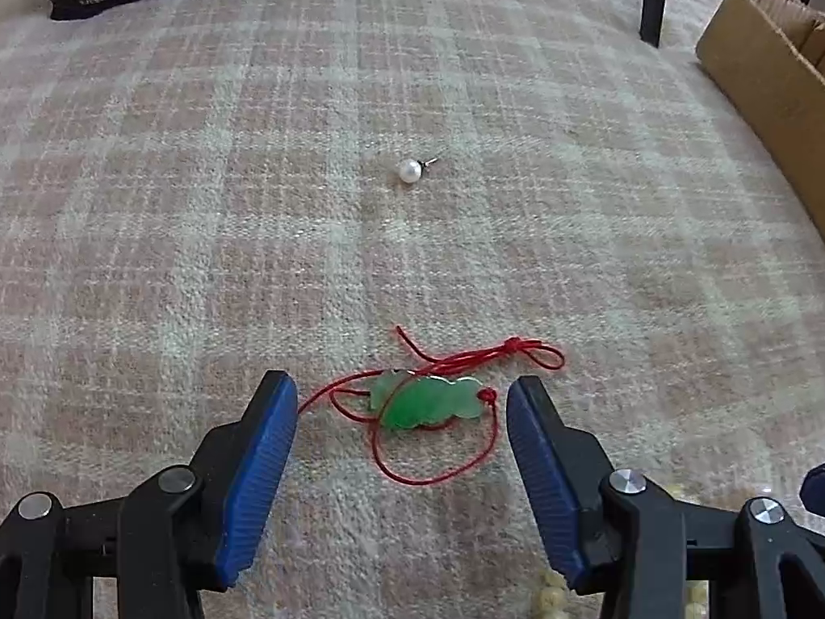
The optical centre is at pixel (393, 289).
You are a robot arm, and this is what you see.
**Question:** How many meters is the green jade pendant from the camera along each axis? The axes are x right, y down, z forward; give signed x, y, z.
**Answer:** (0.008, 0.039, 0.129)

